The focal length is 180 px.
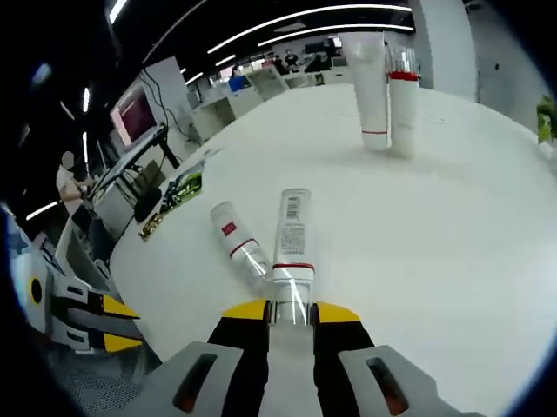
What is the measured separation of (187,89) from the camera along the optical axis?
308.8cm

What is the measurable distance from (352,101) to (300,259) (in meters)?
0.573

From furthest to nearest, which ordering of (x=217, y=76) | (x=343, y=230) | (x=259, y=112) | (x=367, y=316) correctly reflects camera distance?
1. (x=217, y=76)
2. (x=259, y=112)
3. (x=343, y=230)
4. (x=367, y=316)

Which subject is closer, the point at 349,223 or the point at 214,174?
the point at 349,223

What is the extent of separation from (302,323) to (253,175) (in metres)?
0.245

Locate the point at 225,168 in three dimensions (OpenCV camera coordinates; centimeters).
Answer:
(-12.8, -10.0, 34.3)

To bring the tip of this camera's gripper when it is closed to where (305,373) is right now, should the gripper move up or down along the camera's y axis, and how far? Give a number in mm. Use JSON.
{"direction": "down", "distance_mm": 58}

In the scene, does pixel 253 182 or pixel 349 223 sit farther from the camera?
pixel 253 182

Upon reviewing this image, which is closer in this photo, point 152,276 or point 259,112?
point 152,276

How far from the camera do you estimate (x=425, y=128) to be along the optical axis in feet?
0.913

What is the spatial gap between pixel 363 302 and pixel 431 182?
0.580ft

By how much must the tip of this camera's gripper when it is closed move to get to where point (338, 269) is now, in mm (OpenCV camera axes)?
(30, -11, 22)

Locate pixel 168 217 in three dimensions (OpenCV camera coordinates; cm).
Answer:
(-22.5, -0.1, 28.8)

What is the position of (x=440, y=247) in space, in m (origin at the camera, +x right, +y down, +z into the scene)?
(0.141, 0.027, 0.129)

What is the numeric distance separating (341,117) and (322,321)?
432mm

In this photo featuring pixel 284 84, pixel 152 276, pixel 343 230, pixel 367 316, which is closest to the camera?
pixel 367 316

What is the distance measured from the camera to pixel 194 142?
3369mm

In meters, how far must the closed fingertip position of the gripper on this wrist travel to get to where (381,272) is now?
0.066

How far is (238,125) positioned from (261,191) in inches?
17.23

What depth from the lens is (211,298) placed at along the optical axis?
0.160 metres

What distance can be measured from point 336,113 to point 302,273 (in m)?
0.444

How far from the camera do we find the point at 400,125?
193 millimetres

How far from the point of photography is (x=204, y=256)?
20.0cm

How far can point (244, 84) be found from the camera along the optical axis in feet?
7.233

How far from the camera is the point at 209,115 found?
2.869 metres

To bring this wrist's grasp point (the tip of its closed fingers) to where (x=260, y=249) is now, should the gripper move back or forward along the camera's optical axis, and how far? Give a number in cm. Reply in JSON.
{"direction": "forward", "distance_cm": 2.9}

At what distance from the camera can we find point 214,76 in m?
3.760
